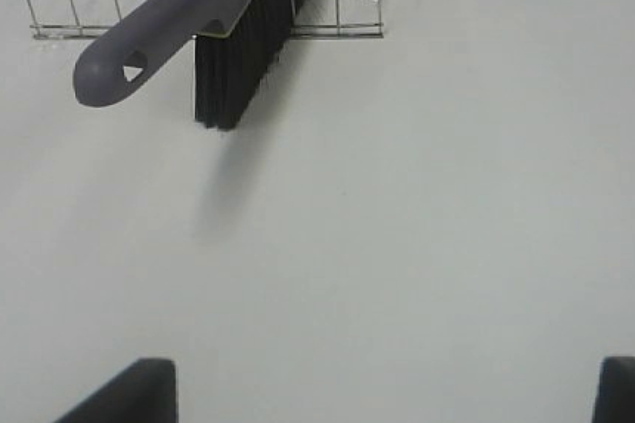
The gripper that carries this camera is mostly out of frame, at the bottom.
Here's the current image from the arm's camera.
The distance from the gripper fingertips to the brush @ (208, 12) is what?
15.6 in

